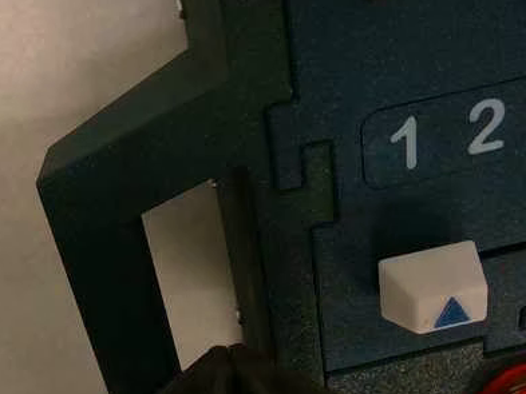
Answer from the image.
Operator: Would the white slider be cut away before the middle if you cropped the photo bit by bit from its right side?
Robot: yes
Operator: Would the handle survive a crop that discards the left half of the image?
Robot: no
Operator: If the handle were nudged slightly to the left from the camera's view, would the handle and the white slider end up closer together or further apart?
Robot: further apart
